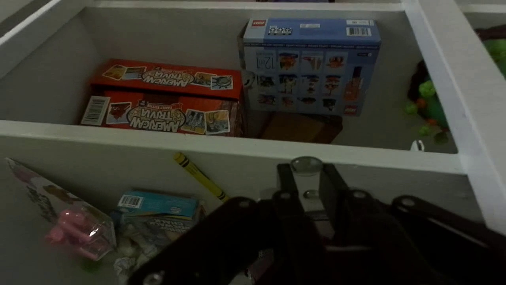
Wider than 50 cm? I mean the blue box @ x=310, y=56.
Answer:
No.
For the yellow crayon @ x=182, y=159 and the blue box @ x=310, y=56, whose distance to the camera is larger? Tell me briefly.
Answer:
It would be the blue box.
